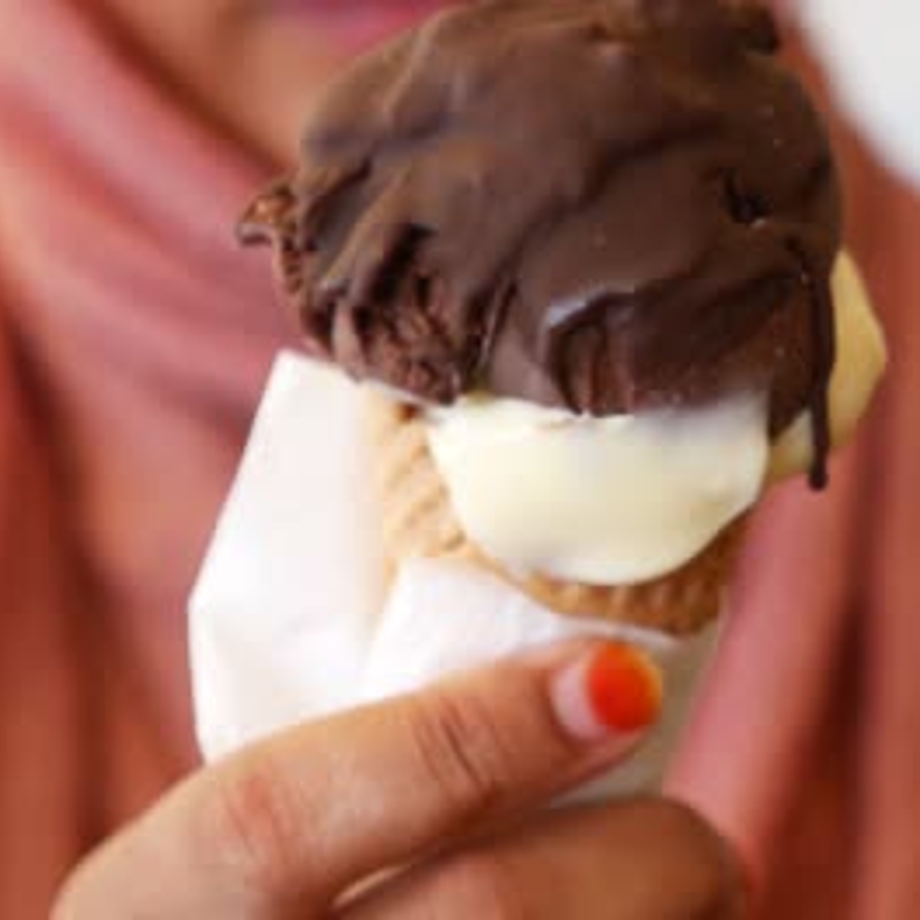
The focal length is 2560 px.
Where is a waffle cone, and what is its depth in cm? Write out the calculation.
Pixel: (447, 538)
Opposite edges: (374, 475), (716, 618)
Size in pixels = sqrt((716 - 374)^2 + (618 - 475)^2) = 371 px
Physical size: about 4.9 cm
Depth = focal length * physical size / size in pixels = 2560 * 4.9 / 371 = 33.8 cm
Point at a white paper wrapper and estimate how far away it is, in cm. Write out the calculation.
Pixel: (339, 601)
Opposite edges: (221, 524), (674, 740)
Size in pixels = sqrt((674 - 221)^2 + (740 - 524)^2) = 502 px
Physical size: about 7.0 cm
Depth = focal length * physical size / size in pixels = 2560 * 7.0 / 502 = 35.7 cm
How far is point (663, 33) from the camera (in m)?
0.316
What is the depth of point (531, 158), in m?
0.306
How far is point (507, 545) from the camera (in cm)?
32.5
